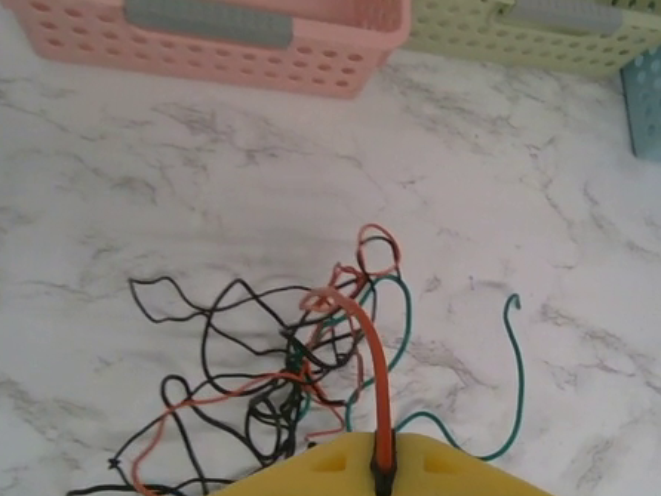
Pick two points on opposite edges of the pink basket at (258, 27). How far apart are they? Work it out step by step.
True size ≈ 20.2 cm
Edge pixels: (17, 16), (409, 16)
Apparent size = 409 − 17 = 392 px
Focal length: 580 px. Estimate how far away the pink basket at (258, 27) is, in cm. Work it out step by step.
Depth = focal length × true size / apparent size = 580 × 20.2 / 392 = 29.9 cm
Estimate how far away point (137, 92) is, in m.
0.344
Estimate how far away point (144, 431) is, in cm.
30.5
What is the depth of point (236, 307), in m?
0.335
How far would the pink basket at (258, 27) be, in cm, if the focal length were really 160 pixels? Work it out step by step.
Depth = focal length × true size / apparent size = 160 × 20.2 / 392 = 8.2 cm
